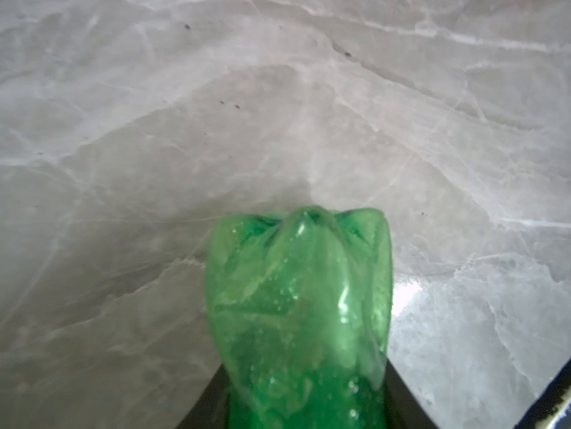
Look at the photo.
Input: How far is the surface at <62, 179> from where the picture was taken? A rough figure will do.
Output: Somewhere near 13 centimetres.
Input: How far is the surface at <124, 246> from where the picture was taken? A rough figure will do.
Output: Somewhere near 13 centimetres.
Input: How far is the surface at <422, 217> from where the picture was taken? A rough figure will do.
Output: Somewhere near 13 centimetres.
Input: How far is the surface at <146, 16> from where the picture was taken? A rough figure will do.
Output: Somewhere near 15 centimetres.
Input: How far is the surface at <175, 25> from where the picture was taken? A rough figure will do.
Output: Somewhere near 15 centimetres.
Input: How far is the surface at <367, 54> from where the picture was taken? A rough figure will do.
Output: Somewhere near 15 centimetres.
